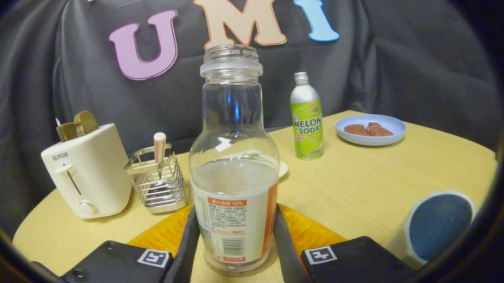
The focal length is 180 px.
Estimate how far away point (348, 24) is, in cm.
62.1
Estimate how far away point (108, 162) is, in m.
0.252
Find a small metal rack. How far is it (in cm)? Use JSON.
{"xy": [157, 178], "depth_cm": 25.3}
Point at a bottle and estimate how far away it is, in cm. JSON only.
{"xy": [235, 151], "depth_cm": 9.9}
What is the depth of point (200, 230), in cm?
11.5
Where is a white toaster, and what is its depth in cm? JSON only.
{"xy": [85, 159], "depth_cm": 19.7}
